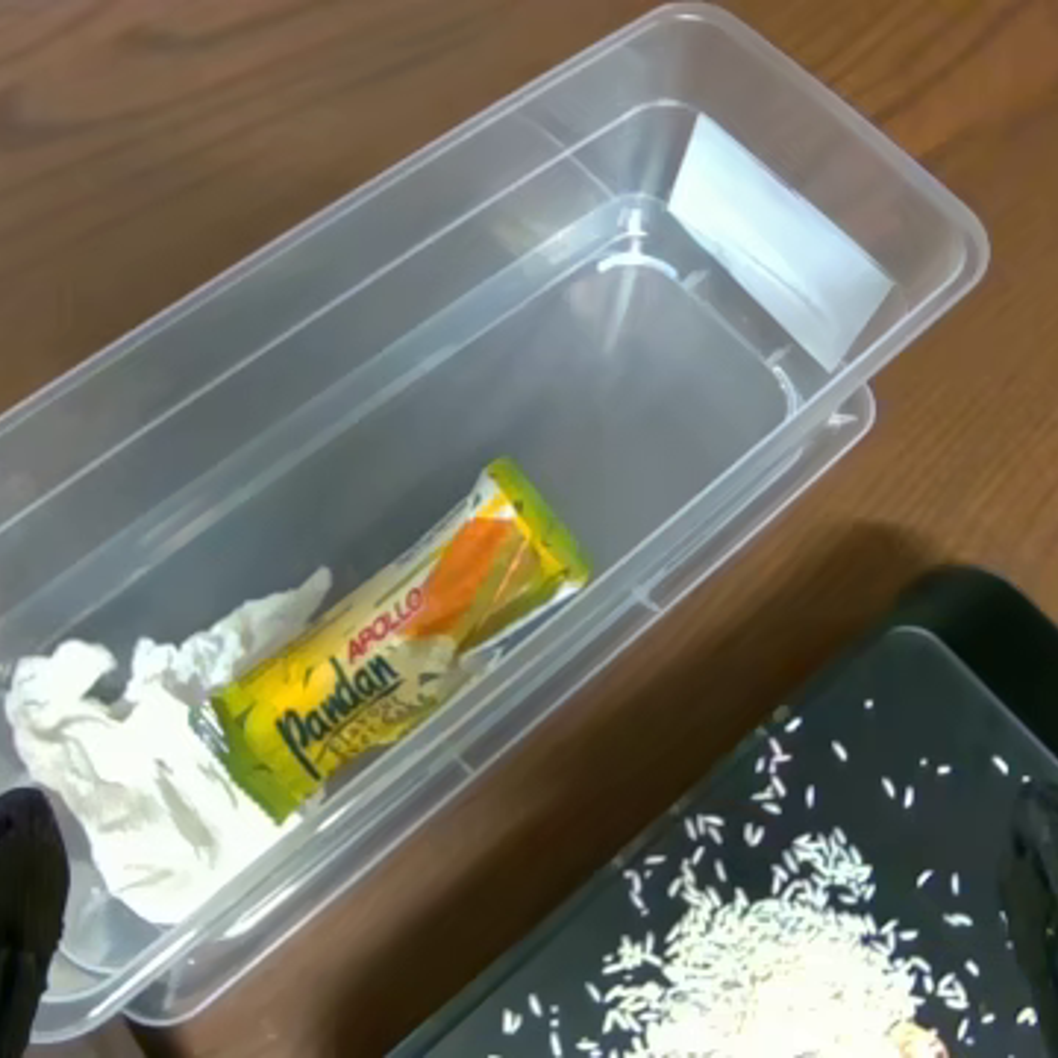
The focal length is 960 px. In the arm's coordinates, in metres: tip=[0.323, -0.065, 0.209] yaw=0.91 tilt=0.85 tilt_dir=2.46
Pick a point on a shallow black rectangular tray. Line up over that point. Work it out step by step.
Shallow black rectangular tray: pixel (1053, 706)
Going straight down, the gripper lands at: (496, 930)
Offset right in the picture ≈ 0.179 m
Offset up in the picture ≈ 0.067 m
Picture right, in the arm's axes = (cos(yaw), sin(yaw)) = (cos(0.91), sin(0.91)) = (0.614, 0.790)
Picture up, in the arm's axes = (-sin(yaw), cos(yaw)) = (-0.790, 0.614)
Move = offset right * picture right + offset up * picture up = 0.179 * (0.614, 0.790) + 0.067 * (-0.790, 0.614) = (0.057, 0.183) m
Target = tip + move = (0.323, -0.065) + (0.057, 0.183) = (0.380, 0.118) m
Length of the move = sqrt(0.057^2 + 0.183^2) = 0.192 m
Lined up before moving (within 0.02 m)? 0.192 >= 0.02, so no
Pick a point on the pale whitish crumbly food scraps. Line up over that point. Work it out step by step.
Pale whitish crumbly food scraps: pixel (789, 941)
Going straight down, the gripper lands at: (496, 930)
Offset right in the picture ≈ 0.089 m
Offset up in the picture ≈ -0.003 m
Picture right, in the arm's axes = (cos(yaw), sin(yaw)) = (cos(0.91), sin(0.91)) = (0.614, 0.790)
Picture up, in the arm's axes = (-sin(yaw), cos(yaw)) = (-0.790, 0.614)
Move = offset right * picture right + offset up * picture up = 0.089 * (0.614, 0.790) + (-0.003) * (-0.790, 0.614) = (0.057, 0.068) m
Target = tip + move = (0.323, -0.065) + (0.057, 0.068) = (0.380, 0.003) m
Length of the move = sqrt(0.057^2 + 0.068^2) = 0.089 m
Lined up before moving (within 0.02 m)? 0.089 >= 0.02, so no
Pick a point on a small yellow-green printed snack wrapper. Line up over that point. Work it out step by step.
Small yellow-green printed snack wrapper: pixel (407, 662)
Going straight down, the gripper lands at: (496, 930)
Offset right in the picture ≈ -0.031 m
Offset up in the picture ≈ 0.079 m
Picture right, in the arm's axes = (cos(yaw), sin(yaw)) = (cos(0.91), sin(0.91)) = (0.614, 0.790)
Picture up, in the arm's axes = (-sin(yaw), cos(yaw)) = (-0.790, 0.614)
Move = offset right * picture right + offset up * picture up = -0.031 * (0.614, 0.790) + 0.079 * (-0.790, 0.614) = (-0.081, 0.024) m
Target = tip + move = (0.323, -0.065) + (-0.081, 0.024) = (0.242, -0.041) m
Length of the move = sqrt((-0.081)^2 + 0.024^2) = 0.084 m
Lined up before moving (within 0.02 m)? 0.084 >= 0.02, so no
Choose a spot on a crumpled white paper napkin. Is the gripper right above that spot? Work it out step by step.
Crumpled white paper napkin: pixel (127, 747)
Going straight down, the gripper lands at: (496, 930)
Offset right in the picture ≈ -0.108 m
Offset up in the picture ≈ 0.046 m
Picture right, in the arm's axes = (cos(yaw), sin(yaw)) = (cos(0.91), sin(0.91)) = (0.614, 0.790)
Picture up, in the arm's axes = (-sin(yaw), cos(yaw)) = (-0.790, 0.614)
Move = offset right * picture right + offset up * picture up = -0.108 * (0.614, 0.790) + 0.046 * (-0.790, 0.614) = (-0.103, -0.057) m
Target = tip + move = (0.323, -0.065) + (-0.103, -0.057) = (0.220, -0.122) m
Length of the move = sqrt((-0.103)^2 + (-0.057)^2) = 0.118 m
Lined up (within 0.02 m)? 0.118 >= 0.02, so no
